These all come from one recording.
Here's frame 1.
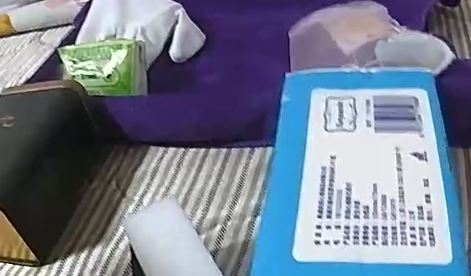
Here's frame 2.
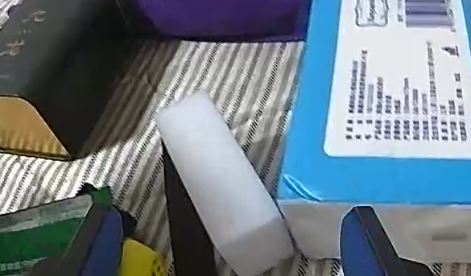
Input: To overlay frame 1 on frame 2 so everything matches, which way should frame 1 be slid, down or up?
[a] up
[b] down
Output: [a]
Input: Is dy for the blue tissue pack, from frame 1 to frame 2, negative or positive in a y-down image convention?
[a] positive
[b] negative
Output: [b]
